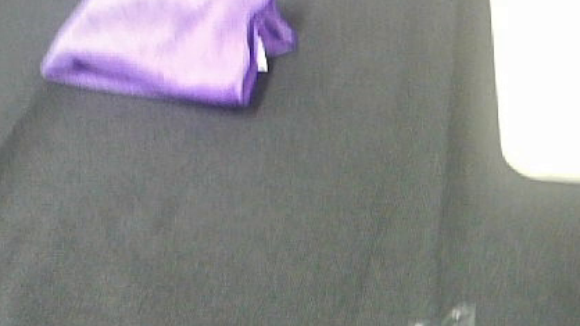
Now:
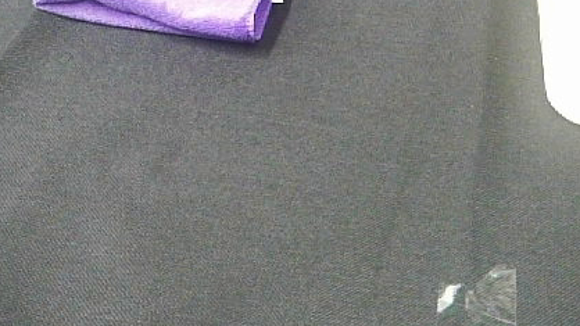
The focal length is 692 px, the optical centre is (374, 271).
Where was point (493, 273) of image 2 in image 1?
[455, 313]
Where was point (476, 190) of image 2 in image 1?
[440, 238]
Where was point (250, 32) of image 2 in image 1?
[238, 98]
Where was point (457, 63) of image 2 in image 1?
[423, 120]
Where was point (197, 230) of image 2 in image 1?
[195, 281]
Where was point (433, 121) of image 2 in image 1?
[402, 175]
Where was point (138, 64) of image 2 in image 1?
[138, 128]
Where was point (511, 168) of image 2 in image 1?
[470, 217]
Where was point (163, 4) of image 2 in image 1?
[159, 73]
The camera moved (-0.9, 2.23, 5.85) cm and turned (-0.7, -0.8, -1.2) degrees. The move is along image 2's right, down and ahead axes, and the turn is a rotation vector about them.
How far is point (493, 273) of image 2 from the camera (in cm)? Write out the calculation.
In image 1: (455, 313)
Lens distortion: small
With the camera's turn undone = (455, 313) rotated by (0.7, 0.8, 1.2) degrees = (464, 306)
Disparity in y = 306 - 273 = 33 px
Pixels from centre = 306 - 271 = 35 px
Depth = (focal length · move down - pixels from centre · move ahead) / disparity = (692 · 2.23 - 35 · 5.85) / 33 = (1543.16 - 204.75) / 33 = 1338.41 / 33 = 40.6 cm
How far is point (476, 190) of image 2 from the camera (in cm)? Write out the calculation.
In image 1: (440, 238)
Lens distortion: small
With the camera's turn undone = (440, 238) rotated by (0.7, 0.8, 1.2) degrees = (451, 231)
Disparity in y = 231 - 190 = 41 px
Pixels from centre = 231 - 271 = -40 px
Depth = (focal length · move down - pixels from centre · move ahead) / disparity = (692 · 2.23 - (-40) · 5.85) / 41 = (1543.16 - (-234)) / 41 = 1777.16 / 41 = 43.3 cm
